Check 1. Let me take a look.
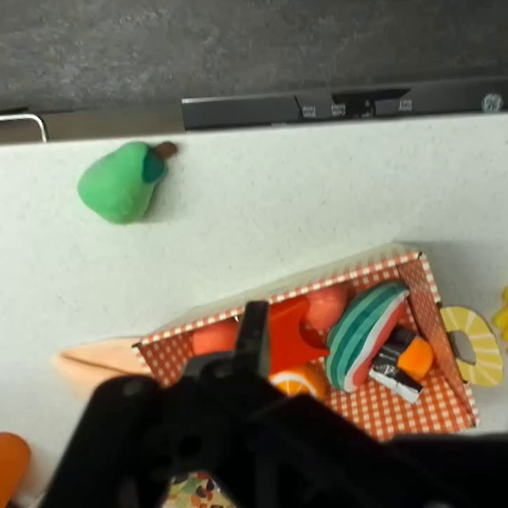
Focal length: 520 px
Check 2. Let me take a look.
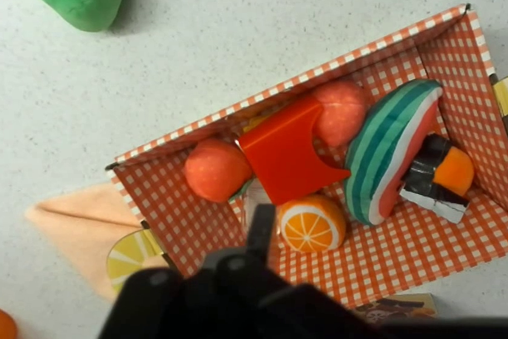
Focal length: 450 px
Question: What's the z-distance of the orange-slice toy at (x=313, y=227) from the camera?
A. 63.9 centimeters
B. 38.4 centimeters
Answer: B.

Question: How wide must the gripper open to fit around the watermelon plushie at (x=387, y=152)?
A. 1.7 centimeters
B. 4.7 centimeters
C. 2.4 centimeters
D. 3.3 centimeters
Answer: B.

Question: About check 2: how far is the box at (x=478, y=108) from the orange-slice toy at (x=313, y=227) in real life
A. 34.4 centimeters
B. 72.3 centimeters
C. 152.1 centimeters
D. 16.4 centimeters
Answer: D.

